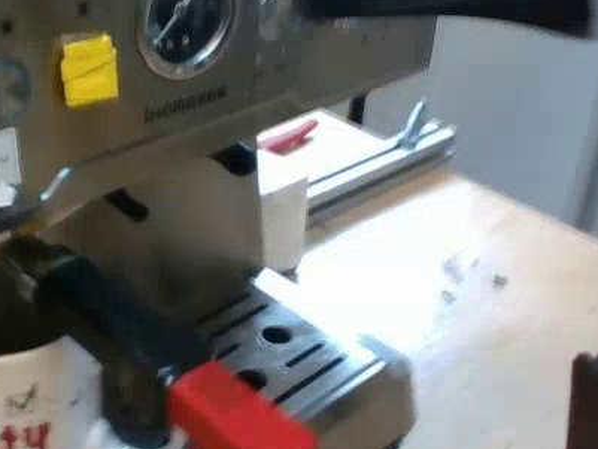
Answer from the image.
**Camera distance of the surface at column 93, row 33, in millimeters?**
The depth is 278 millimeters.

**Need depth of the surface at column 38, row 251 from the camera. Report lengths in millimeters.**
325 millimeters, roughly.

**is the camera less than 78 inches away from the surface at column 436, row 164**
yes

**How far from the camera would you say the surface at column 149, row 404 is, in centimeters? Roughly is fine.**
28 centimeters.

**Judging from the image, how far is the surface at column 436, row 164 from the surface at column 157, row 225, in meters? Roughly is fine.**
Somewhere around 0.41 meters.

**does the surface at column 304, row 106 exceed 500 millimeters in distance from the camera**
no

